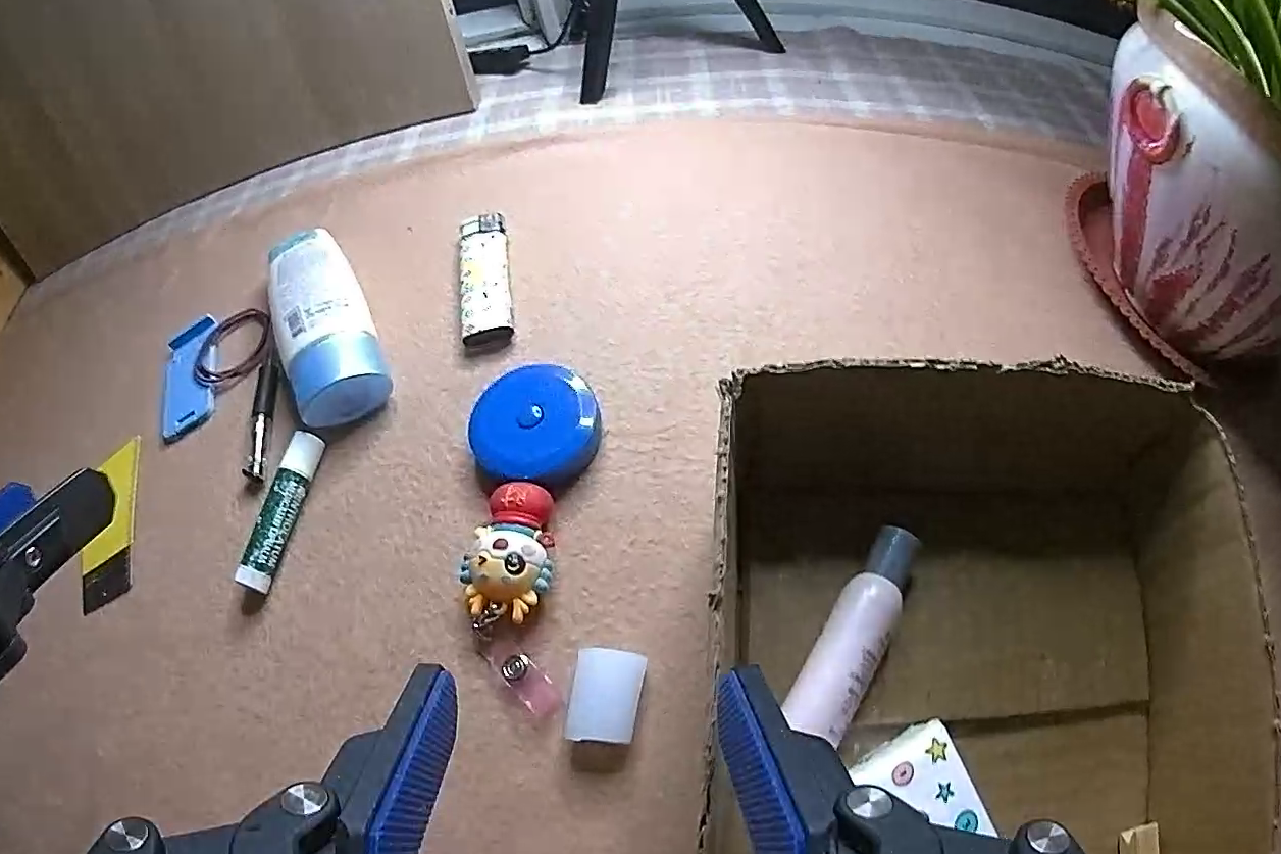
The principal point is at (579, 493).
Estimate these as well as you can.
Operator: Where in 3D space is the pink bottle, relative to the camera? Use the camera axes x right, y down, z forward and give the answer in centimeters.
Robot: (7.5, 3.1, 16.3)
